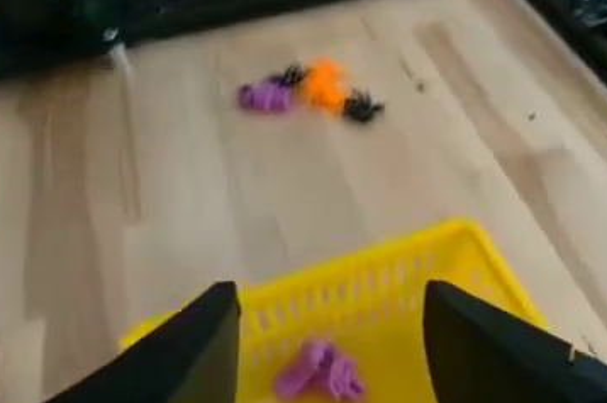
Which way, and how far, should the hand shift sideways to be centered on the yellow basket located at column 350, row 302 (centimetres)? Answer: Probably 1.7 centimeters to the right.
I'm the arm. In my wrist camera, how far is the yellow basket above or below where I'm pointing (centimetres)? Answer: You need 7.0 centimeters down.
